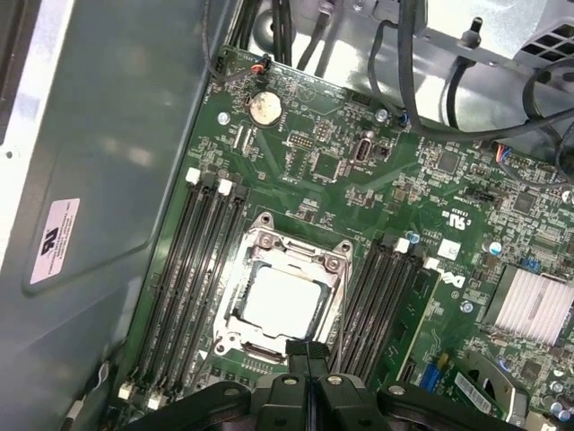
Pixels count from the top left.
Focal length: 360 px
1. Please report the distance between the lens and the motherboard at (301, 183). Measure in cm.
~23.5 cm.
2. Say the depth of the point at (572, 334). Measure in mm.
~248 mm.
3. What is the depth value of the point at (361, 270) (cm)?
~24.1 cm.
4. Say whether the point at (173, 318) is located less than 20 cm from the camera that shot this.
No.
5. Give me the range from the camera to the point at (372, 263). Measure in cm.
~23.9 cm.
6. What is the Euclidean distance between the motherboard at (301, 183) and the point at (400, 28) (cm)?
~10.7 cm.
